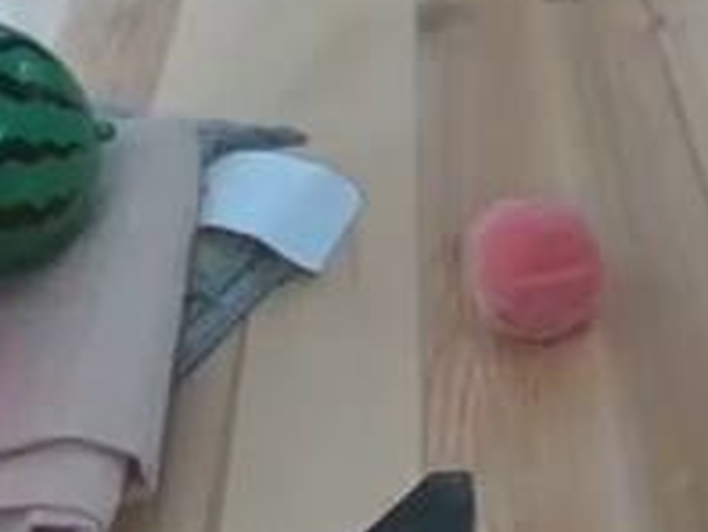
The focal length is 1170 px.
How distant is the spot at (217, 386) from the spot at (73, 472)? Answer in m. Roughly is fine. About 0.06 m
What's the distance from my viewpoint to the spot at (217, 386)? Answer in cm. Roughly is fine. About 29 cm
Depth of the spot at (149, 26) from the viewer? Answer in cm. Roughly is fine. About 44 cm
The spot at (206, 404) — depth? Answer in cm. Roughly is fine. About 28 cm
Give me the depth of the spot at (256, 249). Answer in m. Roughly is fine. About 0.31 m
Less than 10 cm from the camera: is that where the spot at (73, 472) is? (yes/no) No
